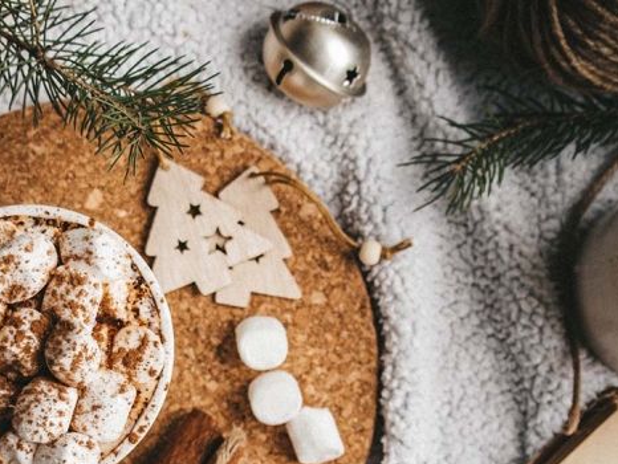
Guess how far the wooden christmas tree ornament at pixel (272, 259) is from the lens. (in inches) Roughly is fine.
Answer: Around 20 in.
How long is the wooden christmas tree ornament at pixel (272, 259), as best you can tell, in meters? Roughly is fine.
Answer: Around 0.05 m.
